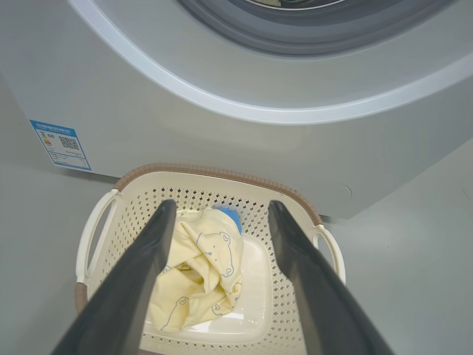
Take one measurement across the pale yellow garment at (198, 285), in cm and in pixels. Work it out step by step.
Physical span: about 18.1 cm
Edges: (186, 326), (221, 211)
Span in pixels = sqrt((221 - 186)^2 + (326 - 211)^2) = 120 px
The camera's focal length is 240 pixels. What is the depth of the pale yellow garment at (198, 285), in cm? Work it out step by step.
Distance from the camera = focal length * physical span / span in pixels = 240 * 18.1 / 120 = 36.2 cm
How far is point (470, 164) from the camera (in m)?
0.846
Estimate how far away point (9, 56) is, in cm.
26.9
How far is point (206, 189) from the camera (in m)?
0.390
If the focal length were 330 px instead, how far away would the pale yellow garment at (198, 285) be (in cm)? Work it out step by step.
Distance from the camera = focal length * physical span / span in pixels = 330 * 18.1 / 120 = 49.8 cm
